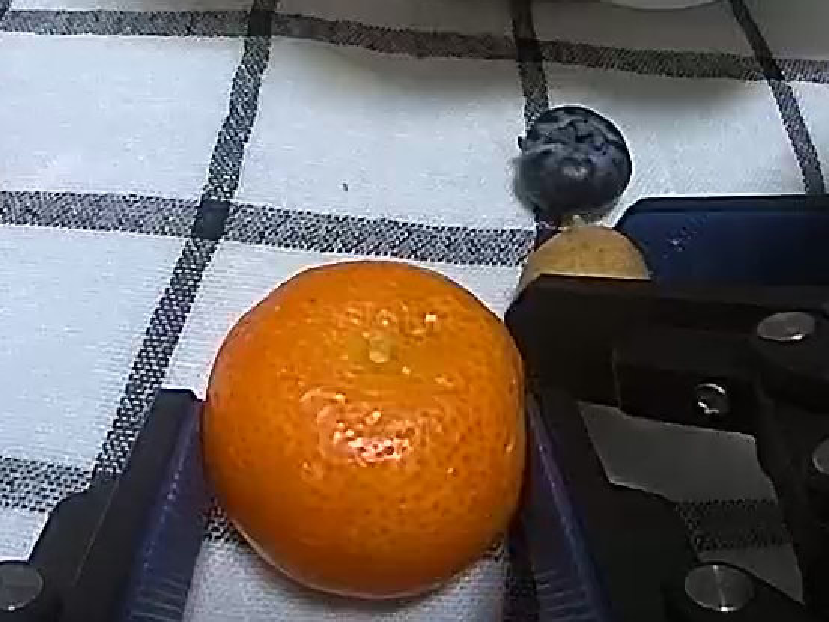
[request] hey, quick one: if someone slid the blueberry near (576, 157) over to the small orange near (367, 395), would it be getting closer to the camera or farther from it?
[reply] Closer
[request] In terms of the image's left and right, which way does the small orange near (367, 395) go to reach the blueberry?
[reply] Right
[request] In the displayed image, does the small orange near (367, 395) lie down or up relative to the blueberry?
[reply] Down
